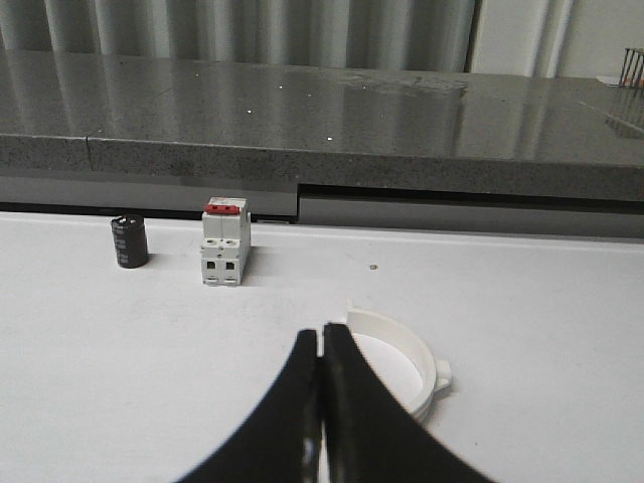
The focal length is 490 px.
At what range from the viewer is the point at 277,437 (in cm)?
7.1

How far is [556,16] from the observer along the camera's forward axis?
1.002 meters

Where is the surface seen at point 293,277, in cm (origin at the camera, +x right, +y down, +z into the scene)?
(-2.5, 4.7, 48.9)

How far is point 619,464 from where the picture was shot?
0.312 metres

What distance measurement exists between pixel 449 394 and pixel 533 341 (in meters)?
0.107

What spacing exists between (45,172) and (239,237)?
275 mm

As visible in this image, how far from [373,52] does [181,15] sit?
41.1cm

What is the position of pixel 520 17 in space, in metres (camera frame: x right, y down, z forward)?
(0.403, -0.424, 0.998)

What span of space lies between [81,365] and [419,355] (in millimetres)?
252

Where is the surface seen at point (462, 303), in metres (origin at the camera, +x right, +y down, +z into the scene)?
(0.134, 0.068, 0.463)

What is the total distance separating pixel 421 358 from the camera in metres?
0.374

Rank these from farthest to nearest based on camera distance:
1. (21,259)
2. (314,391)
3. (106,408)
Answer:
(21,259)
(106,408)
(314,391)

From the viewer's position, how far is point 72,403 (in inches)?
13.27

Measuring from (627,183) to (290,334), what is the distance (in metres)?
0.405

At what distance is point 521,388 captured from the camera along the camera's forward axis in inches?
14.45

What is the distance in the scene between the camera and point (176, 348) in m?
0.390

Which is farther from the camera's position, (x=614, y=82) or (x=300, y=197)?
(x=614, y=82)

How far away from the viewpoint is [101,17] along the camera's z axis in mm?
1035

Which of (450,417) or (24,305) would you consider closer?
(450,417)

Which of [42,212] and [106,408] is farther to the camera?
[42,212]

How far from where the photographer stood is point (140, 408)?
0.336 m

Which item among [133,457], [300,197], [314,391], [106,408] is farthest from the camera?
[300,197]

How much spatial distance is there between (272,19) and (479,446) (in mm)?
938
